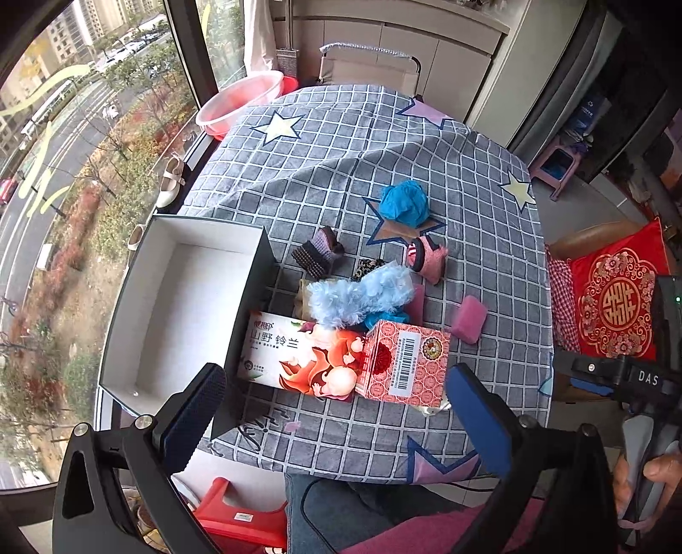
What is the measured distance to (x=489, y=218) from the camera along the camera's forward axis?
46.5cm

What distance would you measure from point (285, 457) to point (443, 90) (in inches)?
65.00

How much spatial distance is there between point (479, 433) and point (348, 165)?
48.4 cm

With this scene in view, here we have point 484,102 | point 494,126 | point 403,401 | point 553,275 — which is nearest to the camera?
point 403,401

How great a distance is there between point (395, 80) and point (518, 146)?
2.839 feet

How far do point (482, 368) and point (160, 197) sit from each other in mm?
1147

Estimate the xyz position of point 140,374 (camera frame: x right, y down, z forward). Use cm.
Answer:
(-32.9, 14.2, 33.8)

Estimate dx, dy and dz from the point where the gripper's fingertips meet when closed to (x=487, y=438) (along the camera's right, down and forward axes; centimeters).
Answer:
(5.1, 1.4, -6.4)

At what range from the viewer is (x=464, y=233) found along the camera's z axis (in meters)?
0.450

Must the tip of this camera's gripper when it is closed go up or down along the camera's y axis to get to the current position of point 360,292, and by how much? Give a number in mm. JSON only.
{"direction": "up", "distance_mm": 33}

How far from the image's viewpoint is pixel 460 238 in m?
0.445

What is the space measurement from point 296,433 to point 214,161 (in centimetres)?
55.2

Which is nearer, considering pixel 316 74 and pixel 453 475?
pixel 453 475

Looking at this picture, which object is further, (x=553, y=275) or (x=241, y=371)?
(x=553, y=275)

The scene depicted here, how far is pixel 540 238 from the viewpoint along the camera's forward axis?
1.467ft

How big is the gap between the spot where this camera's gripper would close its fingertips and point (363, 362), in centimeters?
16.3

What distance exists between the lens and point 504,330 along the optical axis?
394 millimetres

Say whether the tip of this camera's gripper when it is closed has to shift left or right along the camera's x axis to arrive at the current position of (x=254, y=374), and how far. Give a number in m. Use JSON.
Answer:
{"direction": "left", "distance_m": 0.099}

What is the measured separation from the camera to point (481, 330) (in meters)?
0.393

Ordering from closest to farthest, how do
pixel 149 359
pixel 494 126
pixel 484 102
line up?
pixel 149 359 → pixel 484 102 → pixel 494 126

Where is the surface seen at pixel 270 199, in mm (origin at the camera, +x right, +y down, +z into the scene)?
(-117, -168, 452)

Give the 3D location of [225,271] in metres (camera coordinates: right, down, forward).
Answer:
(-0.180, -0.032, 0.405)

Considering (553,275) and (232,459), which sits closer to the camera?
(232,459)

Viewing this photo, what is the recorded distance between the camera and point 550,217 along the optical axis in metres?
1.173

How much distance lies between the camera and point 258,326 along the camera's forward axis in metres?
0.320

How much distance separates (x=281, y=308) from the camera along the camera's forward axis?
1.292 feet

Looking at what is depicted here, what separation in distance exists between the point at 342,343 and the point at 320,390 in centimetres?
6.5
